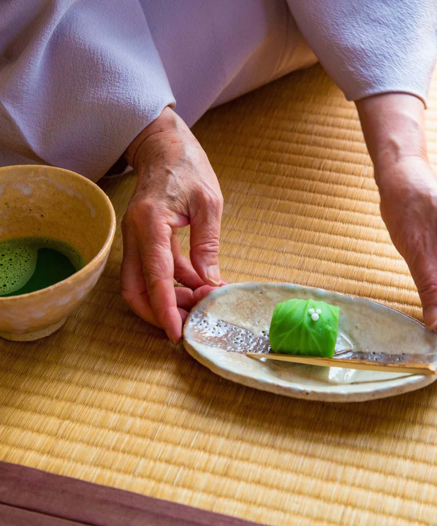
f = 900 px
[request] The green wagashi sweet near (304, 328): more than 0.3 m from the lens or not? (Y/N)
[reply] Y
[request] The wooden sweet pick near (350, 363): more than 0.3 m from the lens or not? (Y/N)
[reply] Y
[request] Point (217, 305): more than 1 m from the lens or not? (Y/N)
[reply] N
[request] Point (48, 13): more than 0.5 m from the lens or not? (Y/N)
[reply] Y
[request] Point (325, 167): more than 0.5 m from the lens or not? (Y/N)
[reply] Y
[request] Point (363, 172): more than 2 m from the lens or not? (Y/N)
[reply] N
